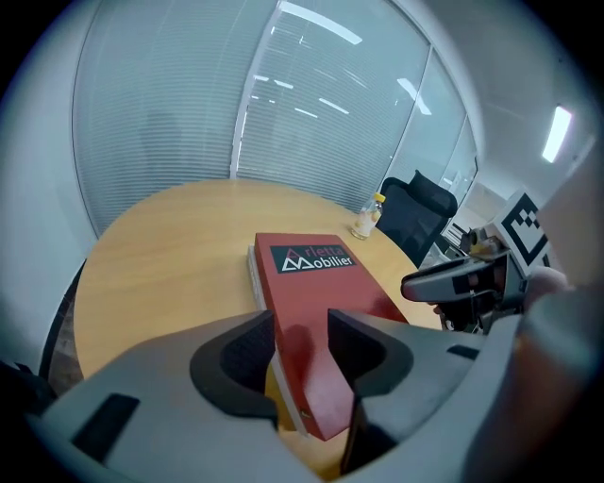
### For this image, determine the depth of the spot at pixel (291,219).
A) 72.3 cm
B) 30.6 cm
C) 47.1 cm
C

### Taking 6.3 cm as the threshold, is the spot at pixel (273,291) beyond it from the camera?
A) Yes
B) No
A

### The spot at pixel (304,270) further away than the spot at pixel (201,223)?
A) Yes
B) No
B

